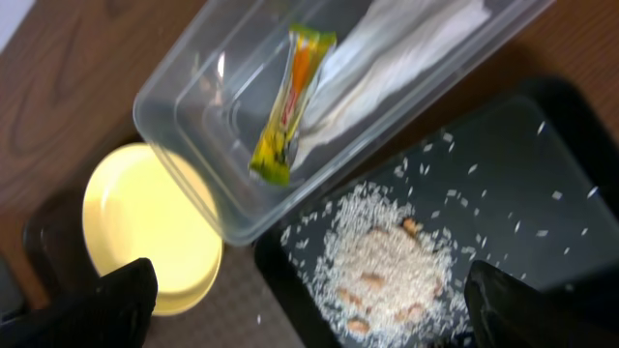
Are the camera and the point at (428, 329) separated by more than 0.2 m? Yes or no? Yes.
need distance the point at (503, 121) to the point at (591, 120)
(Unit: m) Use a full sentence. The point at (503, 121) and the point at (591, 120) are 0.053 m apart.
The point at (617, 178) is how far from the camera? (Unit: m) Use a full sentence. The camera is separated from the point at (617, 178) by 0.219 m.
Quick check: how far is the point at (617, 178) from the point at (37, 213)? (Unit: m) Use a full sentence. Taking depth into account, the point at (617, 178) and the point at (37, 213) are 0.608 m apart.
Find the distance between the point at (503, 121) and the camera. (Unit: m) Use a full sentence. The point at (503, 121) has a depth from the camera of 0.242 m.
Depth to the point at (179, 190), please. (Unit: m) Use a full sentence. Seen from the camera, the point at (179, 190) lies at a depth of 0.336 m.
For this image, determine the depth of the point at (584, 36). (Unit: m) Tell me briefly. The camera depth at the point at (584, 36) is 0.223 m.
